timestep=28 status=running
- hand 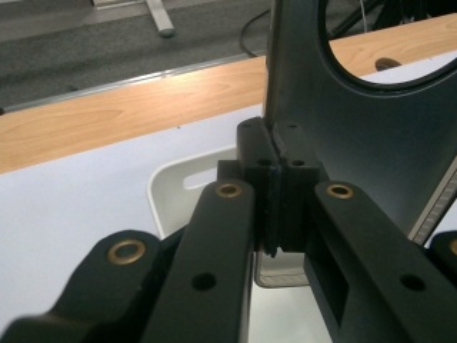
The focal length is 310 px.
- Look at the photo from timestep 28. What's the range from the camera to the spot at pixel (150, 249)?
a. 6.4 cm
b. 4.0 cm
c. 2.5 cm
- a
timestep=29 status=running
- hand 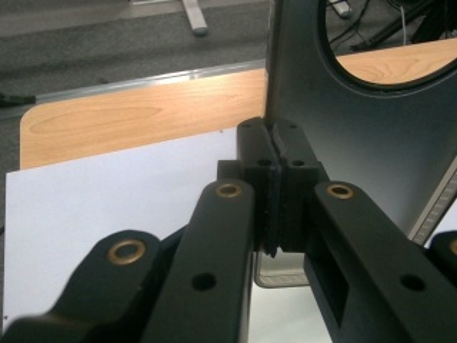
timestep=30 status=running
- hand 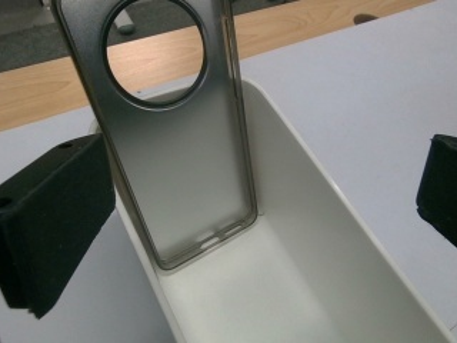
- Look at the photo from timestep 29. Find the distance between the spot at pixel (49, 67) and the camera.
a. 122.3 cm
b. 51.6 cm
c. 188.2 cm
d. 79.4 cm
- a
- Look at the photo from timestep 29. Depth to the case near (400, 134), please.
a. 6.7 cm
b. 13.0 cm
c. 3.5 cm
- b
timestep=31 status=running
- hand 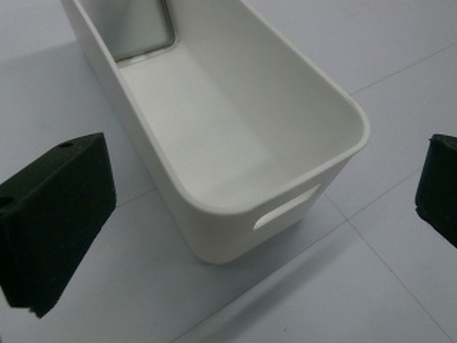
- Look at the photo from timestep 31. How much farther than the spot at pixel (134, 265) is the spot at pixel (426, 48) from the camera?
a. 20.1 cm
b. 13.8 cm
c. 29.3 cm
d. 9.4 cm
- b
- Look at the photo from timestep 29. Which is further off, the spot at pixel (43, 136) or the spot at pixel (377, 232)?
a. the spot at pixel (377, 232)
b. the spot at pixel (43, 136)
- b
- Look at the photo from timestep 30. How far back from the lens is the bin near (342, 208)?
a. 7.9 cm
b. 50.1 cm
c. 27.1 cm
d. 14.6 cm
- d
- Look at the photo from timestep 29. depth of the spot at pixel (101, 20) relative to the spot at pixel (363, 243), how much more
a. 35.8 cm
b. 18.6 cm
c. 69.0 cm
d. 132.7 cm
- d
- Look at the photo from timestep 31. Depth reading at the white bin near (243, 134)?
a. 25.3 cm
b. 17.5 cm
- a
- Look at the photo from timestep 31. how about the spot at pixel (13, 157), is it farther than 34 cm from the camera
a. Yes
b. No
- b
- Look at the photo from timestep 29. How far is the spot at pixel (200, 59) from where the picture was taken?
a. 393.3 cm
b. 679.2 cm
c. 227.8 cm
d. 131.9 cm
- d
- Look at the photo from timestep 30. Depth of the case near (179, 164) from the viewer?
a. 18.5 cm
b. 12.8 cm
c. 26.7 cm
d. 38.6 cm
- a
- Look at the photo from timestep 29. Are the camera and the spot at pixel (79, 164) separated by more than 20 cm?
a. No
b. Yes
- b
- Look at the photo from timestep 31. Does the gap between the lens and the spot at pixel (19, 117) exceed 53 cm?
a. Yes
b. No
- b
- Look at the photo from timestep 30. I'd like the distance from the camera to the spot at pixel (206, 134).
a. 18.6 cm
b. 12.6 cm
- a
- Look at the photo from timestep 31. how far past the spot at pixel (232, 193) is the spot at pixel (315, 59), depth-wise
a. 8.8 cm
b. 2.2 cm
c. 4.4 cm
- a
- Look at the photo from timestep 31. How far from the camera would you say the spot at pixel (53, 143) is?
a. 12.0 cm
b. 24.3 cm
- b
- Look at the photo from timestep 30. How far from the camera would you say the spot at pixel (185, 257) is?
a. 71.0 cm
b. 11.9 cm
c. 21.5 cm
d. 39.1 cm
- c
